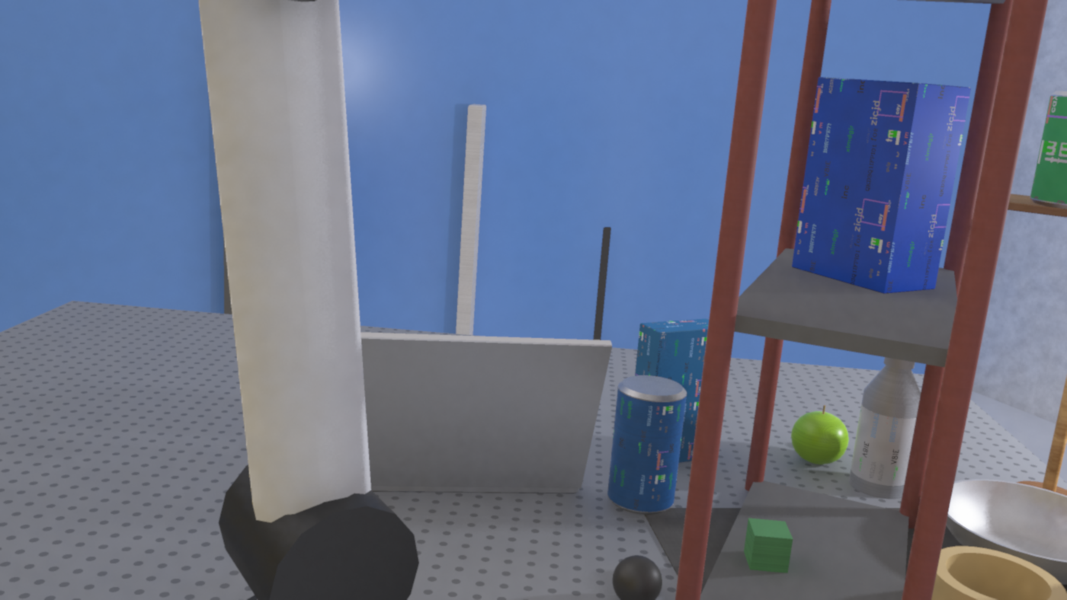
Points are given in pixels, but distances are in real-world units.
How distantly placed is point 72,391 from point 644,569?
0.746 meters

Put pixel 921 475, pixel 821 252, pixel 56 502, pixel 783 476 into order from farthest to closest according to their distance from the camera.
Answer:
pixel 783 476
pixel 921 475
pixel 56 502
pixel 821 252

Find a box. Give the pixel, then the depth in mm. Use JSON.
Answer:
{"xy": [879, 182], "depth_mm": 733}

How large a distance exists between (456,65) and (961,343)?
8.213ft

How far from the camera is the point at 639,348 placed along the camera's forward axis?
3.333ft

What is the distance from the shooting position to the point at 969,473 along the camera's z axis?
1.067 m

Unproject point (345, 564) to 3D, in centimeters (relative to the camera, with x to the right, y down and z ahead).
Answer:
(-11.5, 16.2, 57.5)

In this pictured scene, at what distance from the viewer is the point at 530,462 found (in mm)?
910

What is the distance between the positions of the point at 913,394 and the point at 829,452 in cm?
11.9

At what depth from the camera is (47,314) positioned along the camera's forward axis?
141.0cm

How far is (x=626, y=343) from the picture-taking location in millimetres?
3454

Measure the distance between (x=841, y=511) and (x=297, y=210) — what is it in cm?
64.0

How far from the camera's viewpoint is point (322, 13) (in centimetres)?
50.6

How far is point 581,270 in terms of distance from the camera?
3.293 m

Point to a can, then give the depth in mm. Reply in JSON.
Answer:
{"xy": [646, 444], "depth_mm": 885}

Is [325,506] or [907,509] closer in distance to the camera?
[325,506]

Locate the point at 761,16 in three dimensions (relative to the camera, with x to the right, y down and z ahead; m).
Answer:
(0.142, -0.177, 0.584)

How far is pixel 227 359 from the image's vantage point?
1271 mm

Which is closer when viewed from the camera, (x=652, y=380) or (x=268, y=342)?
(x=268, y=342)
